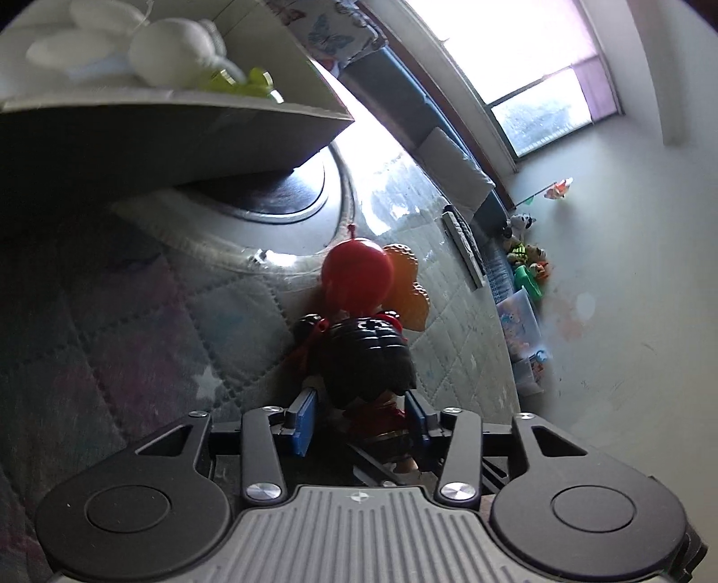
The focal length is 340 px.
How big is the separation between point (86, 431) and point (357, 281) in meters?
0.165

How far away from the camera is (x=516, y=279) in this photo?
207.8cm

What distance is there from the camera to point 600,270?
1.848 meters

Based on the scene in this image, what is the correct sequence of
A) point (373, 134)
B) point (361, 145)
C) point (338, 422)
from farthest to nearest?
point (373, 134), point (361, 145), point (338, 422)

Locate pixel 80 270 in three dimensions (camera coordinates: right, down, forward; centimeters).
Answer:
(-11.8, -2.0, 10.3)

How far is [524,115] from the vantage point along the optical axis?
7.805 feet

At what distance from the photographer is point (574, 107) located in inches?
85.71

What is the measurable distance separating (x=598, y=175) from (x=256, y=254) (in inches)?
116.40

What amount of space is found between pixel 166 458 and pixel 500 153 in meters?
3.232

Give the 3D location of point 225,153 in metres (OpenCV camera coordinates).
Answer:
(-0.075, -0.089, 0.157)

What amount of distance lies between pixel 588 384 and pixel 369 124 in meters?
1.935

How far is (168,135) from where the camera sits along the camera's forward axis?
0.105 metres

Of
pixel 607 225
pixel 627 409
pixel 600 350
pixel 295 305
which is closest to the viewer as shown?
pixel 295 305

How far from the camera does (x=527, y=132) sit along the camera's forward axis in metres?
2.517

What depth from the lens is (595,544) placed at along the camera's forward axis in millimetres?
38

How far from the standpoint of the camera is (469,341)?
1.429ft

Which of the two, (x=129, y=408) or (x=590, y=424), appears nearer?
(x=129, y=408)

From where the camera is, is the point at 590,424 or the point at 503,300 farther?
the point at 503,300

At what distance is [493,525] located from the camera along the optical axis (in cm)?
5.1

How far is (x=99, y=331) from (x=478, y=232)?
2.505 m

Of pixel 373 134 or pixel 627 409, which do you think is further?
pixel 627 409

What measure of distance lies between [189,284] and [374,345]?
96 millimetres

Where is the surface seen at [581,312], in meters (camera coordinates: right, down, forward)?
(1.452, -0.026, 1.859)
